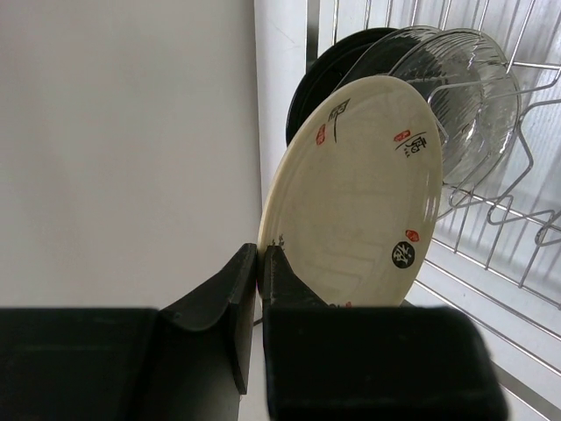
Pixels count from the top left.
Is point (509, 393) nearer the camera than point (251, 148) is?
Yes

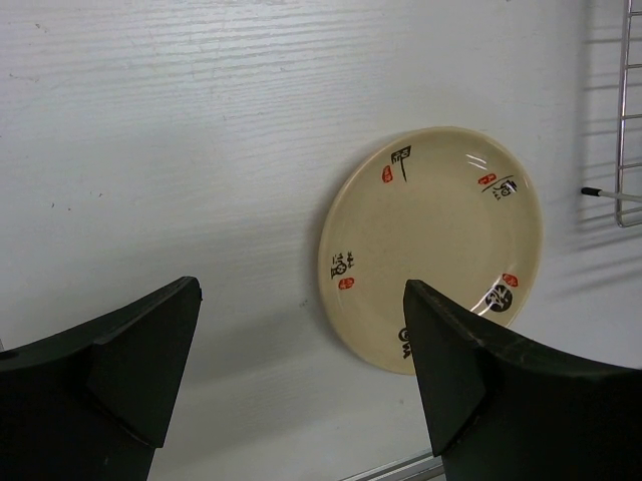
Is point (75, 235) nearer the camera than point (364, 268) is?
Yes

